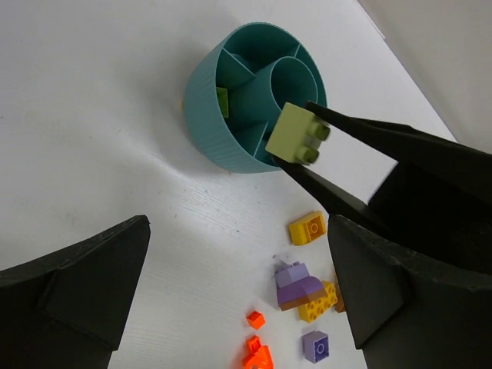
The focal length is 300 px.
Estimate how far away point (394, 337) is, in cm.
8.4
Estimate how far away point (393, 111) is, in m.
0.607
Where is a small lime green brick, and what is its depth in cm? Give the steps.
Location: (224, 100)
Edges: (221, 88), (224, 117)
Size in pixels = sqrt((224 - 221)^2 + (117 - 88)^2) = 29 px
True size: about 3.1 cm
Depth = focal length * true size / size in pixels = 300 * 3.1 / 29 = 32.1 cm
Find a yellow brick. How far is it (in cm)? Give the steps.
Location: (310, 311)
Edges: (303, 319), (334, 287)
Size in pixels = sqrt((334 - 303)^2 + (319 - 287)^2) = 45 px
True size: about 6.9 cm
Depth = focal length * true size / size in pixels = 300 * 6.9 / 45 = 46.0 cm
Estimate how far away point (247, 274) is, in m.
0.387
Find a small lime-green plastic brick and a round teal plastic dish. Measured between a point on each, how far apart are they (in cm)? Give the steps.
Small lime-green plastic brick: pixel (300, 132), depth: about 17.1 cm
Round teal plastic dish: pixel (258, 76), depth: about 28.4 cm
Gap in the image plane: about 7.7 cm
Depth gap = 28.4 - 17.1 = 11.3 cm
Straight-line distance = sqrt(gap in the image plane^2 + depth gap^2) = sqrt(7.7^2 + 11.3^2) = 13.7 cm
